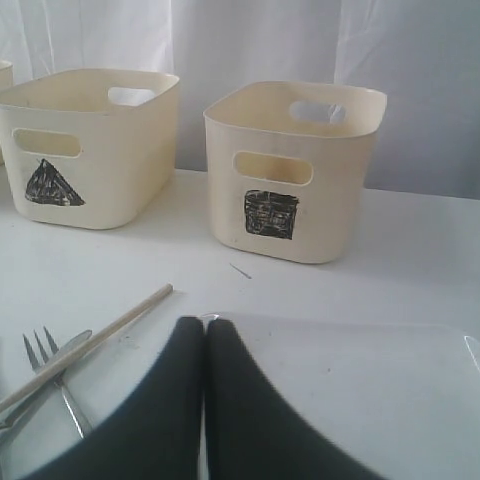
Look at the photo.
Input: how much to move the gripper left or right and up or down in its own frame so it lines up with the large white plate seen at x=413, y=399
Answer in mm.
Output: The gripper should go 146 millimeters to the right and 165 millimeters down.
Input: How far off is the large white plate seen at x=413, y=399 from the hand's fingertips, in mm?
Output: Something like 281 millimeters.
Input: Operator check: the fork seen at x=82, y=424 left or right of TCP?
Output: Looks like left.
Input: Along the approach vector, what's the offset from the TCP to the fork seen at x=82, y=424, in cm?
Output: It's 16.0 centimeters.
